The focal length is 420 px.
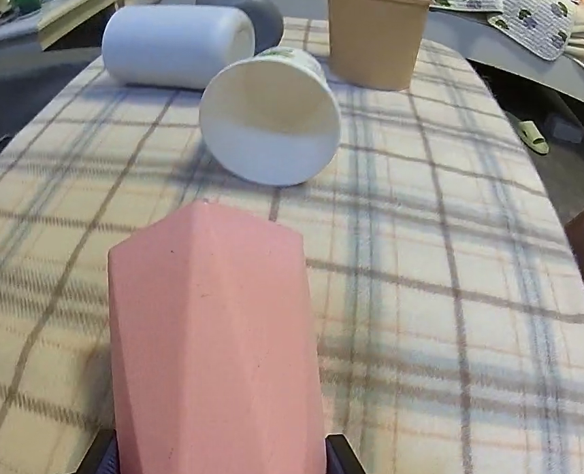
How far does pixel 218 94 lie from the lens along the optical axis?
0.204 m

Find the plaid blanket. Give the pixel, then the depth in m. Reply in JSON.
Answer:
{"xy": [427, 311], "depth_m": 0.182}

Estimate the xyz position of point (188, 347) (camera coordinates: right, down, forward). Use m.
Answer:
(-0.024, 0.026, 0.094)

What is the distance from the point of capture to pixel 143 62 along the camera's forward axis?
290mm

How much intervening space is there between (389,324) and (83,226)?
0.530 feet

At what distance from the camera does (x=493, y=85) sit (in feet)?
4.755

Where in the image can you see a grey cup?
[250, 8]

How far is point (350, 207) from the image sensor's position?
0.743 ft

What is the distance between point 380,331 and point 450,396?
4.1cm

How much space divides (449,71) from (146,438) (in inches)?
17.14

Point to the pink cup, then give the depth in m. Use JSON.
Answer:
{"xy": [216, 392], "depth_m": 0.090}

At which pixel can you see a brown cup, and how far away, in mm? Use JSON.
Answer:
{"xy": [376, 32], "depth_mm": 303}

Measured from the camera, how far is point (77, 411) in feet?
0.441

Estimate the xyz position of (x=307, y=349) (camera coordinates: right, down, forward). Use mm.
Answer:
(5, 30, 110)

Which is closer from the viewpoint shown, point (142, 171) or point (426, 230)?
point (426, 230)

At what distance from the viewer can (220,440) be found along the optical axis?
0.085 m

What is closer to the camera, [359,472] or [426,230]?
[359,472]

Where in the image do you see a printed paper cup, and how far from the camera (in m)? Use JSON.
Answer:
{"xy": [271, 120], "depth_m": 0.211}

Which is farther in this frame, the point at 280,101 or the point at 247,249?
the point at 280,101

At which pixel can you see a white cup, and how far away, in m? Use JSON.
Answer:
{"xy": [175, 45], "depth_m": 0.277}

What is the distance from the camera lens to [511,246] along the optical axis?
21.8 centimetres

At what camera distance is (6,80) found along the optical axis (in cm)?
56.5

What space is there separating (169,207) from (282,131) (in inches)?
2.83
